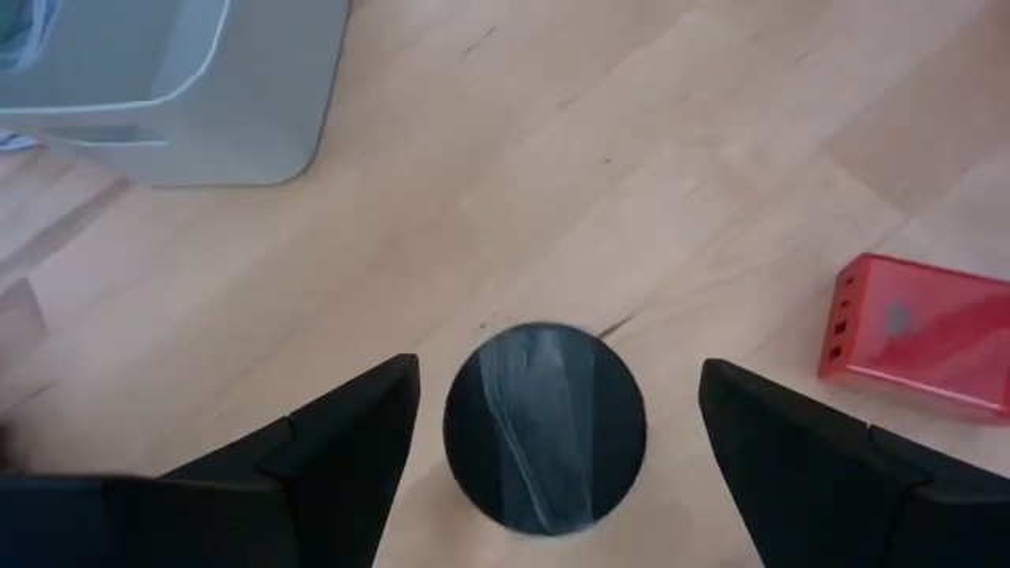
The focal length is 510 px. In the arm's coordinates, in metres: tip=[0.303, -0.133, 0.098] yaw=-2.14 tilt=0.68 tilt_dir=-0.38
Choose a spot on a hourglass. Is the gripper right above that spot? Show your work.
Hourglass: at (543, 425)
Spot straight below the gripper: (558, 381)
Error right in the image ≈ -0.004 m
Error up in the image ≈ -0.009 m
Image right, in the arm's axes = (cos(yaw), sin(yaw)) = (cos(-2.14), sin(-2.14)) = (-0.539, -0.842)
Image up, in the arm's axes = (-sin(yaw), cos(yaw)) = (0.842, -0.539)
Move = error right · image right + error up · image up = -0.004 · (-0.539, -0.842) + (-0.009) · (0.842, -0.539) = (-0.005, 0.008) m
Target = tip + move = (0.303, -0.133) + (-0.005, 0.008) = (0.298, -0.125) m
Distance to move = √((-0.005)² + 0.008²) = 0.009 m
Lined up (within 0.02 m)? 0.009 < 0.02, so yes
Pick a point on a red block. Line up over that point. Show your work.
Red block: at (912, 335)
Spot straight below the gripper: (558, 381)
Error right in the image ≈ 0.116 m
Error up in the image ≈ 0.022 m
Image right, in the arm's axes = (cos(yaw), sin(yaw)) = (cos(-2.14), sin(-2.14)) = (-0.539, -0.842)
Image up, in the arm's axes = (-sin(yaw), cos(yaw)) = (0.842, -0.539)
Move = error right · image right + error up · image up = 0.116 · (-0.539, -0.842) + 0.022 · (0.842, -0.539) = (-0.044, -0.110) m
Target = tip + move = (0.303, -0.133) + (-0.044, -0.110) = (0.259, -0.243) m
Distance to move = √((-0.044)² + (-0.110)²) = 0.118 m
Lined up before the move (within 0.02 m)? 0.118 ≥ 0.02, so no
